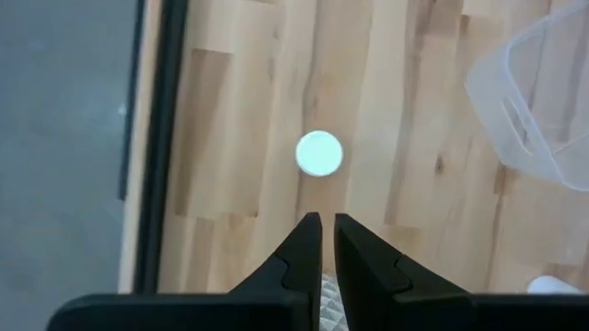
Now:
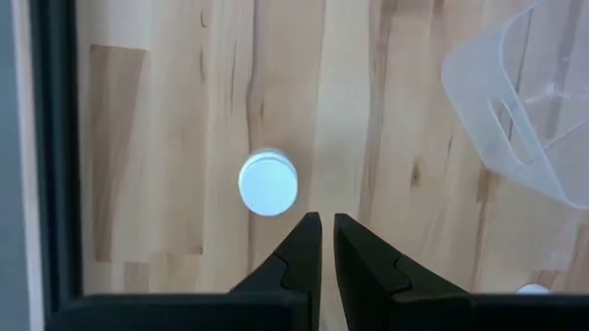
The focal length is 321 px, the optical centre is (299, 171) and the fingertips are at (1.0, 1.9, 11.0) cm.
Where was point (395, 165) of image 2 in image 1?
[422, 157]
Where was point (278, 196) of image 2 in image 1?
[327, 160]
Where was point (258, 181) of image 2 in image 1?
[313, 148]
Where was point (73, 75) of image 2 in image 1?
[178, 70]
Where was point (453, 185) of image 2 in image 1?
[472, 177]
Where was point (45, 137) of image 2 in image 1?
[155, 114]
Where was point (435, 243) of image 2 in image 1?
[455, 228]
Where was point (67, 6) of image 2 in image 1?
[182, 20]
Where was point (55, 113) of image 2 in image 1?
[164, 96]
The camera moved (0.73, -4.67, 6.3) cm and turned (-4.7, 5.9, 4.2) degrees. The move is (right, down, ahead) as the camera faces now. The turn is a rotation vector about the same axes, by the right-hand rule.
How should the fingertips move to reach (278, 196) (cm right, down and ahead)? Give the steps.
In image 1: (327, 160)
Lens distortion: small
Corrected for the turn = (327, 160) rotated by (4.7, -5.9, -4.2) degrees = (292, 133)
Disparity in y = 133 - 196 = -63 px
Pixels from centre = 133 - 171 = -38 px
Depth = (focal length * move down - pixels from centre * move ahead) / disparity = (321 * (-4.67) - (-38) * 6.3) / (-63) = (-1499.07 - (-239.4)) / (-63) = -1259.67 / (-63) = 20.0 cm
Right of the camera = (x - centre x) * depth / focal length = (278 - 299) * 20.0 / 321 = -1.3 cm
Down from the camera = (y - centre y) * depth / focal length = (196 - 171) * 20.0 / 321 = 1.6 cm
From the fingertips = (right, down, depth) - fingertips = (-1.3, 1.6, 20.0) - (1.0, 1.9, 11.0) = (-2.3, -0.3, 9.0) cm
Between the fingers? no
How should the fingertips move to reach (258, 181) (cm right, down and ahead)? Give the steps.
In image 1: (313, 148)
Lens distortion: small
Corrected for the turn = (313, 148) rotated by (4.7, -5.9, -4.2) degrees = (277, 122)
Disparity in y = 122 - 181 = -59 px
Pixels from centre = 122 - 171 = -49 px
Depth = (focal length * move down - pixels from centre * move ahead) / disparity = (321 * (-4.67) - (-49) * 6.3) / (-59) = (-1499.07 - (-308.7)) / (-59) = -1190.37 / (-59) = 20.2 cm
Right of the camera = (x - centre x) * depth / focal length = (258 - 299) * 20.2 / 321 = -2.6 cm
Down from the camera = (y - centre y) * depth / focal length = (181 - 171) * 20.2 / 321 = 0.6 cm
From the fingertips = (right, down, depth) - fingertips = (-2.6, 0.6, 20.2) - (1.0, 1.9, 11.0) = (-3.6, -1.3, 9.2) cm
Between the fingers? no
